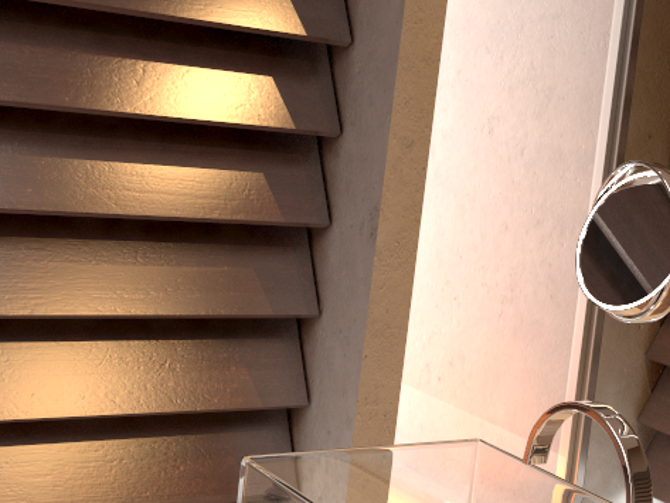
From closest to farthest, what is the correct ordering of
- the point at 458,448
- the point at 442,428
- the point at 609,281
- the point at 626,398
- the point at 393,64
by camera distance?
1. the point at 609,281
2. the point at 458,448
3. the point at 393,64
4. the point at 442,428
5. the point at 626,398

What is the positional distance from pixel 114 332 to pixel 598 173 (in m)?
1.53

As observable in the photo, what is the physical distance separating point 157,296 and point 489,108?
1.14 metres

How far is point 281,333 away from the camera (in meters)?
2.70

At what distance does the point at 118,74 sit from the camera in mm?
2384

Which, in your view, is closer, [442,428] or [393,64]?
[393,64]

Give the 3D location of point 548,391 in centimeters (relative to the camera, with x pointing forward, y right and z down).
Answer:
(348, 59, 39)

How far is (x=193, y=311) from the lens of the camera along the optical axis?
251 centimetres

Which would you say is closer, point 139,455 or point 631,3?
point 139,455

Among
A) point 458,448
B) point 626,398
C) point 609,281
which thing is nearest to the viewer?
point 609,281

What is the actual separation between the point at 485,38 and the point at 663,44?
2.00ft

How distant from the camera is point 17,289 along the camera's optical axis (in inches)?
92.5

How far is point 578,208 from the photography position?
11.3 ft

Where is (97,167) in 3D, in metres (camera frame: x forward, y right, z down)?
(2.40, -0.44, -0.16)

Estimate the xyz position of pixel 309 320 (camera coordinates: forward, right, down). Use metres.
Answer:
(2.70, -0.05, 0.14)

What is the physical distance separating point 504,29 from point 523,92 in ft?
0.59

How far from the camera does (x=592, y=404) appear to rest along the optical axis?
121 cm

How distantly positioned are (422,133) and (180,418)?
2.48 ft

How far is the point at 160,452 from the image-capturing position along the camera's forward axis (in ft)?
8.47

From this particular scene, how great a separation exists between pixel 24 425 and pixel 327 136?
32.2 inches

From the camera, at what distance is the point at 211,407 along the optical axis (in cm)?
256

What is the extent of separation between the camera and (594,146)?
3426 mm
